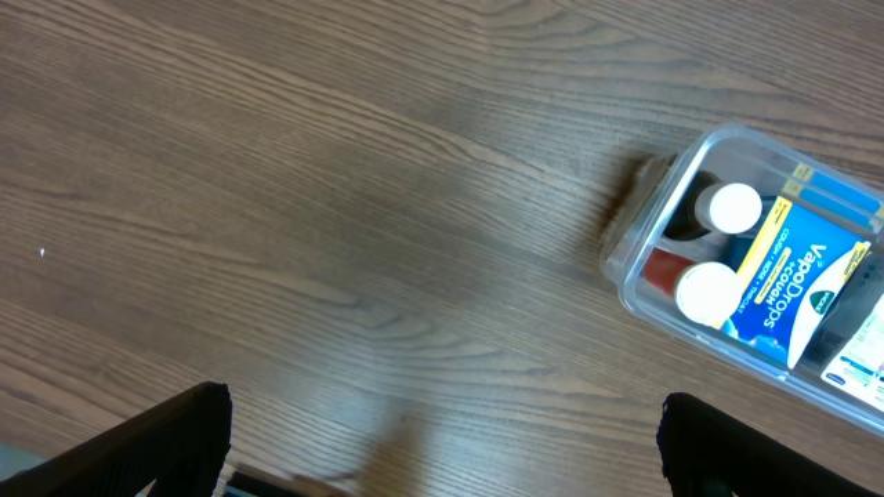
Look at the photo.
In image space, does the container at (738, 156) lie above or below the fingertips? Above.
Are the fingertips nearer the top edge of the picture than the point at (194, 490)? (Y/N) Y.
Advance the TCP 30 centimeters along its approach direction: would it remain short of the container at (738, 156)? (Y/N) N.
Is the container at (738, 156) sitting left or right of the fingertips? Right.
